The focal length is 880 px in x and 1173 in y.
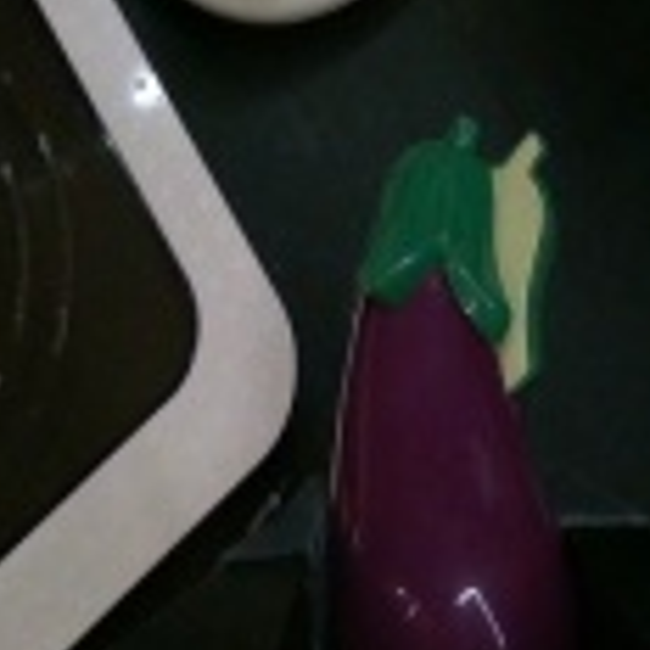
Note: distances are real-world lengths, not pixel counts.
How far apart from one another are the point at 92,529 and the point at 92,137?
6.6 cm

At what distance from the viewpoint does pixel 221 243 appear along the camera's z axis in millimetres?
195

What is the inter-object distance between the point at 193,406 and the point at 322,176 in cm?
5.5

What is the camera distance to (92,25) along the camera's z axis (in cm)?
20.8

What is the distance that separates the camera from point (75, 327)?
0.20 metres

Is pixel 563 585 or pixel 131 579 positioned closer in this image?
pixel 563 585

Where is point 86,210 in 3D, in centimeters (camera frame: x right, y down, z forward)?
(-5.2, -1.9, 20.1)

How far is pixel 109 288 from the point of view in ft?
0.65

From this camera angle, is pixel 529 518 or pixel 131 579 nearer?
pixel 529 518

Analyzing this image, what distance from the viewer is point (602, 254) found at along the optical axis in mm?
209

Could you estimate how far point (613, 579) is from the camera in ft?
0.32

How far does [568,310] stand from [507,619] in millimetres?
117

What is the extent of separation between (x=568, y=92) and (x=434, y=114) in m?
0.03

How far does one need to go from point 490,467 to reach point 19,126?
0.14 metres

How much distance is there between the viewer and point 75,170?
203 mm

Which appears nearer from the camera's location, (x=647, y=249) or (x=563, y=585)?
(x=563, y=585)

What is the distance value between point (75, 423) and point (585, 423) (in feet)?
0.38

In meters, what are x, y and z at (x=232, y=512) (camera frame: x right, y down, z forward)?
(-0.020, 0.032, 0.197)

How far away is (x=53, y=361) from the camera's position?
19.5cm

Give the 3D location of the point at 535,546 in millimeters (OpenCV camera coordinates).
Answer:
(26, 20, 106)

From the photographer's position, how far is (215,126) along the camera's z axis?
219 mm
